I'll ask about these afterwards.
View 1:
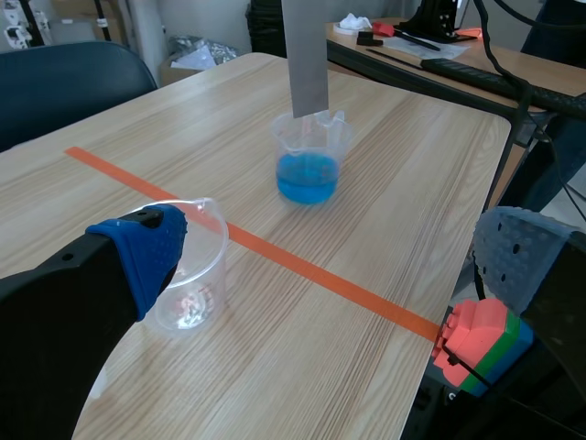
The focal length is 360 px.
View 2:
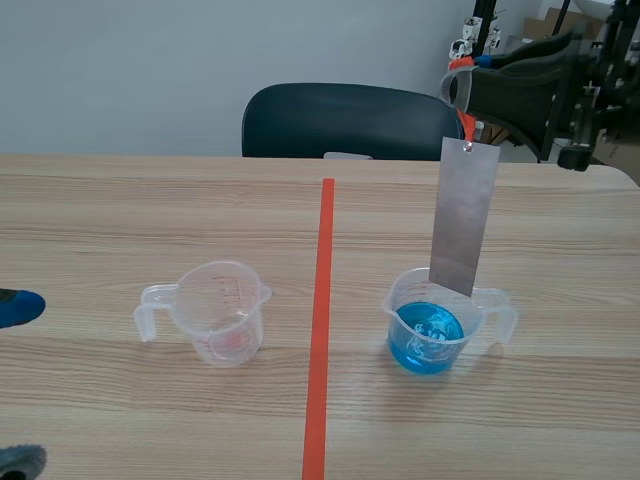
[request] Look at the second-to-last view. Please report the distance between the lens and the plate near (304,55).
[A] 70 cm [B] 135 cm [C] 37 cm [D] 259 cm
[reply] C
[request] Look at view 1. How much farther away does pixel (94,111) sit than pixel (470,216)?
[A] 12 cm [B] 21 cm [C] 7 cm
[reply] B
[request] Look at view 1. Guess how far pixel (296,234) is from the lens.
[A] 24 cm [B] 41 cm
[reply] B
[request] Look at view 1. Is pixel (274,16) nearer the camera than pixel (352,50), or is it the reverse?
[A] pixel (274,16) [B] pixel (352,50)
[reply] B
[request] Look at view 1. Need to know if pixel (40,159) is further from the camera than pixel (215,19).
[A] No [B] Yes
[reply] A
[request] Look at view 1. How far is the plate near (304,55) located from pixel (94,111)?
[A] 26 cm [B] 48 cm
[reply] B
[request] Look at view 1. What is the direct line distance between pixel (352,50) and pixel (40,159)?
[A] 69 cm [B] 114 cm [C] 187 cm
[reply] A
